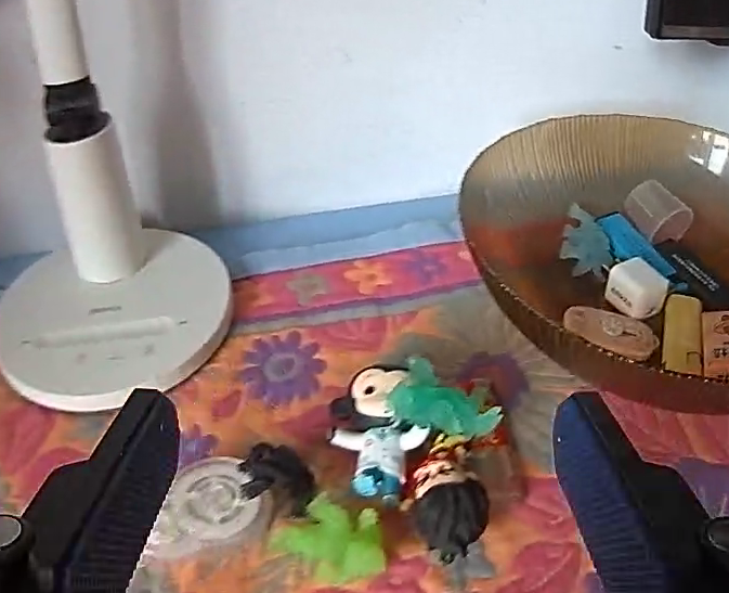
The green toy located at [335, 537] from the white lamp located at [65, 23], distance? Answer in millimetres. Roughly is fine. -> 290
ok so the white lamp located at [65, 23] and the green toy located at [335, 537], which one is further away from the camera in this shot -> white lamp
Camera distance of the white cube located at [637, 284]? Answer in millimetres. Roughly is fine. -> 374
Looking at this photo, is the dark-haired doll located at [446, 495] or the yellow bar located at [684, 332] farther from where the picture was taken? -> yellow bar
Would the point at [300, 40] be more than 1000 mm from the camera in this shot? -> No.
Is the point at [498, 190] located more distant from the camera compared to the point at [361, 552]? -> Yes.
Okay, how far behind the point at [364, 525] does the point at [464, 20] sit? Answer in millimetres. Roughly is fine. -> 167
